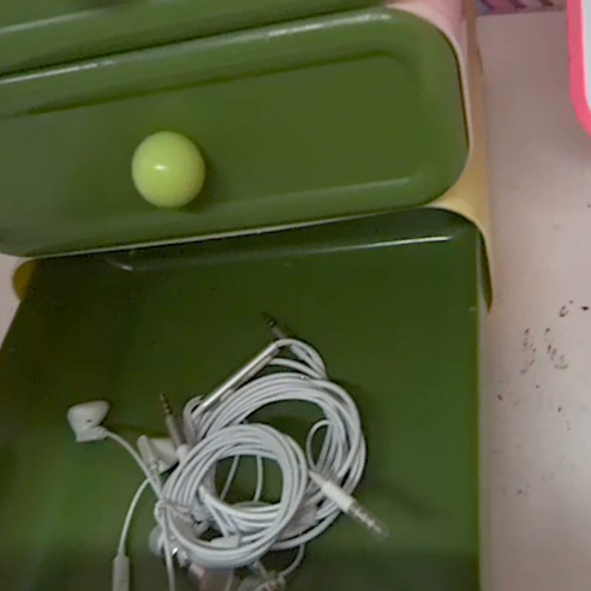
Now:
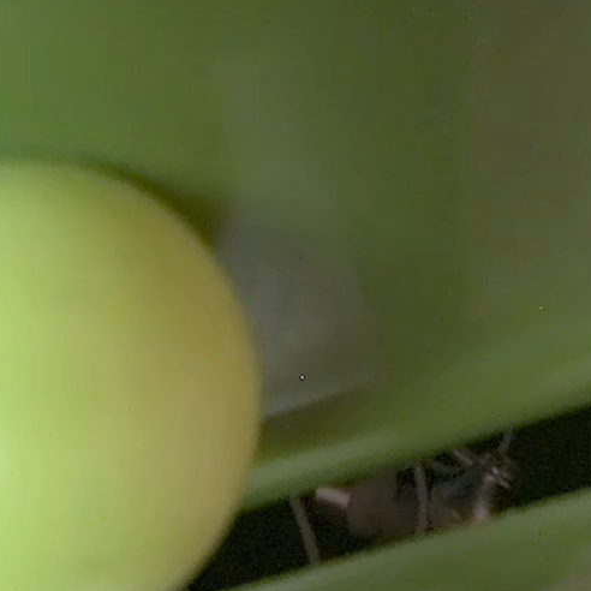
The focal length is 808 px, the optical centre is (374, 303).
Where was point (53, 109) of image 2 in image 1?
[193, 125]
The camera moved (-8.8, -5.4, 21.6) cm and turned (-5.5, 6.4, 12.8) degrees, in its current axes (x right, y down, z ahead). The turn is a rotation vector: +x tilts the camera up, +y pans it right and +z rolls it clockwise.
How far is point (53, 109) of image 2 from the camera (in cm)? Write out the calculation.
In image 1: (193, 125)
Lens distortion: small, but non-square pixels can throw off triangulation
Depth by eye ≈ 4.7 cm
